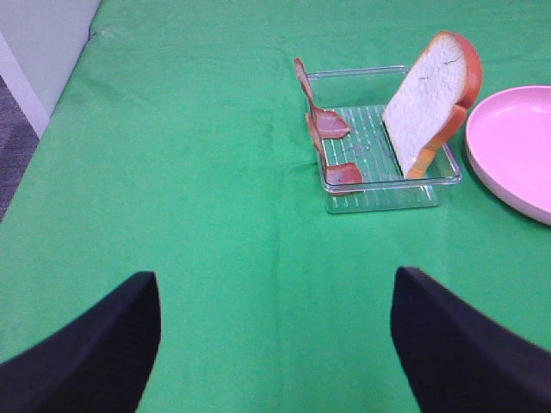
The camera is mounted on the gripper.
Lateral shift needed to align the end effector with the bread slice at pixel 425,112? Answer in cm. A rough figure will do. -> Right 16 cm.
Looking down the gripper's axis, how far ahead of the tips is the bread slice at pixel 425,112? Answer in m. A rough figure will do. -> ~0.33 m.
